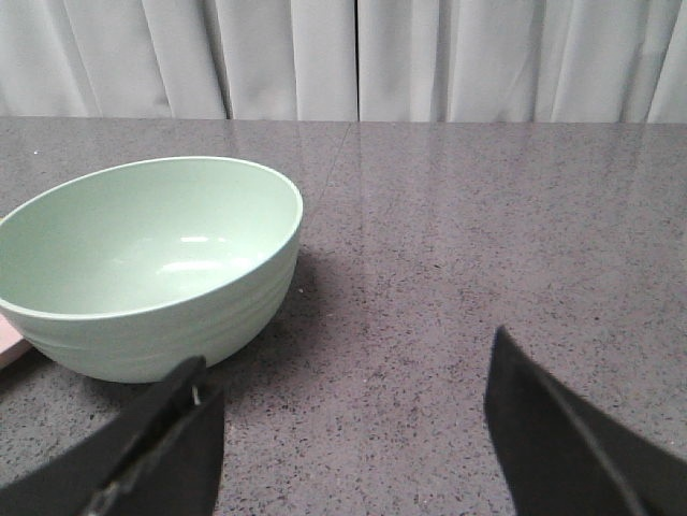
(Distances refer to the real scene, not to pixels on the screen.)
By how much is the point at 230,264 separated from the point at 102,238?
9.8 centimetres

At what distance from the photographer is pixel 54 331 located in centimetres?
26.5

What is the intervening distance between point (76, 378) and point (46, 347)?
0.278 ft

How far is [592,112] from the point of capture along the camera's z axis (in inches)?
27.86

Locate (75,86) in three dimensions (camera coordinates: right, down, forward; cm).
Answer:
(-39.6, -23.8, 79.9)

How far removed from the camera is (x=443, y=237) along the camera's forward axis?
49.0 centimetres

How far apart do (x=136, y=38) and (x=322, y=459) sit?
66.3 cm

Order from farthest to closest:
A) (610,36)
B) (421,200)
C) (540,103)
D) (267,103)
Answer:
(267,103) → (540,103) → (610,36) → (421,200)

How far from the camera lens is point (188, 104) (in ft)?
2.58

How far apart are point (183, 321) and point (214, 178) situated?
175mm

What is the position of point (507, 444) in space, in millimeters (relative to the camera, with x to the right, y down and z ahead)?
(32, 38, 103)

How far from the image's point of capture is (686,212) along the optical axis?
1.667 feet

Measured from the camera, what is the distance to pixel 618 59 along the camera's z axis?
2.182ft

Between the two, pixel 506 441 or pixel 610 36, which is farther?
pixel 610 36

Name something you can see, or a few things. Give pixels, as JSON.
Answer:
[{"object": "pink plate", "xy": [9, 342]}]

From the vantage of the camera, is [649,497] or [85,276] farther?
[85,276]

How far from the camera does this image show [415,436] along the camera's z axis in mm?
308

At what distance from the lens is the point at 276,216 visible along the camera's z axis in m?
0.39
